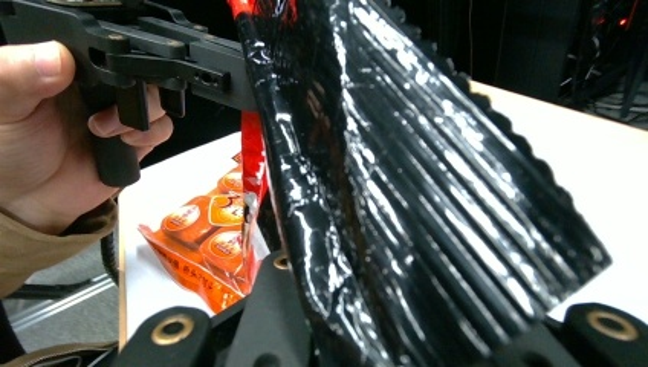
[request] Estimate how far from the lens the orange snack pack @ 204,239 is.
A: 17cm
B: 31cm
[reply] B
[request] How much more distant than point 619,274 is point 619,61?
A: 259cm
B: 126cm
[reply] B
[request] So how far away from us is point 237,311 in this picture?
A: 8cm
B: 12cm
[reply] A
